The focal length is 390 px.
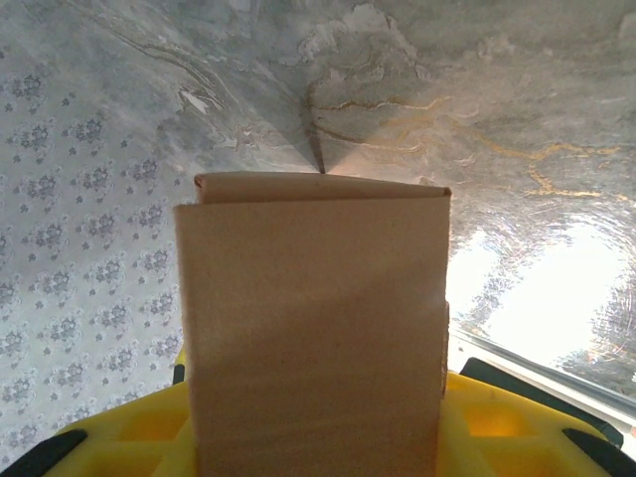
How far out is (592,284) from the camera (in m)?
0.13

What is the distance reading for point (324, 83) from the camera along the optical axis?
12.1 centimetres

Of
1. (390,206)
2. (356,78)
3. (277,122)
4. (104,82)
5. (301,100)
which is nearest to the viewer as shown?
(390,206)

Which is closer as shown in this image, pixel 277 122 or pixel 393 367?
pixel 393 367

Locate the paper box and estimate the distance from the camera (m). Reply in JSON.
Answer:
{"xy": [313, 329], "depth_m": 0.060}

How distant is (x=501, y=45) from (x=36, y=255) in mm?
823

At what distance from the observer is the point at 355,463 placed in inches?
2.54

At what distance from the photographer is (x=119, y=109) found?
43.6 cm

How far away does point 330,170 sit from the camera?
0.624ft

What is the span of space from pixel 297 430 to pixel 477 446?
0.091ft

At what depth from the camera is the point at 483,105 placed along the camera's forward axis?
0.09 meters

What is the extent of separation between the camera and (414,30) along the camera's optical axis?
0.08 metres

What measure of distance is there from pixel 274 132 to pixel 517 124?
0.413 feet

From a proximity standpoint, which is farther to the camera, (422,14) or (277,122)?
(277,122)

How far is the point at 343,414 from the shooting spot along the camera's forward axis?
6.3cm

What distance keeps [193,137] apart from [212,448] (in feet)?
0.98

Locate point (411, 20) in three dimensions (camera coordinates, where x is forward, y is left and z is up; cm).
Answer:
(7.8, -1.9, 4.4)

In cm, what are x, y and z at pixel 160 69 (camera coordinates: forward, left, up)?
(21.1, 8.7, 9.3)
